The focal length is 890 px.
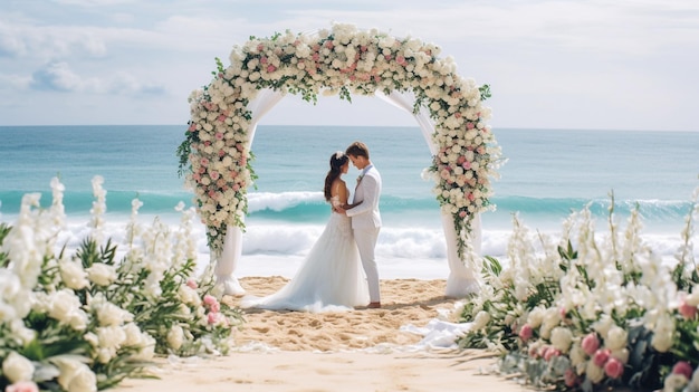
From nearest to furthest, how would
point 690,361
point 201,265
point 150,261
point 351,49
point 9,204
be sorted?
1. point 690,361
2. point 150,261
3. point 351,49
4. point 201,265
5. point 9,204

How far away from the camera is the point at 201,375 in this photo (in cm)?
524

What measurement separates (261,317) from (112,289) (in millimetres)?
3581

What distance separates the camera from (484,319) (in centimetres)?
641

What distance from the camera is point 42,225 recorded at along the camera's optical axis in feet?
13.9

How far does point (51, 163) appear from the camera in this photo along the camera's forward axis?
38062 millimetres

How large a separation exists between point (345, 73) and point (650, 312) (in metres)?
6.28

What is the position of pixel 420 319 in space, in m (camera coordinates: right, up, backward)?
(0.70, -1.23, -8.77)

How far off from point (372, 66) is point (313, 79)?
70 cm

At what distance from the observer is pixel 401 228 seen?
74.9 ft

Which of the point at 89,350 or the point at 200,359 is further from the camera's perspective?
the point at 200,359

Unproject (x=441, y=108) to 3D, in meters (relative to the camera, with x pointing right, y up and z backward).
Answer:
(1.04, 0.99, -10.04)

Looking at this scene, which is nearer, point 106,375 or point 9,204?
point 106,375

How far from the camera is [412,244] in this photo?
59.5 ft

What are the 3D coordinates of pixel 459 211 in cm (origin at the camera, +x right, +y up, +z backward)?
(125, -18, -1005)

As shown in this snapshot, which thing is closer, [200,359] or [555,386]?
[555,386]

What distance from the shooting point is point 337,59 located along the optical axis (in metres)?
9.85

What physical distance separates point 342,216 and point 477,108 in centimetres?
196

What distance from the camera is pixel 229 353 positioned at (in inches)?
255

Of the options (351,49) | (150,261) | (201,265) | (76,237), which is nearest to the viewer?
(150,261)

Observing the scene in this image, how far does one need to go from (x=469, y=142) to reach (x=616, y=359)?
223 inches

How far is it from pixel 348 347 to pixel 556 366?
2805 mm

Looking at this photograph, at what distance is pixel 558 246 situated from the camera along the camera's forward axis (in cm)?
601
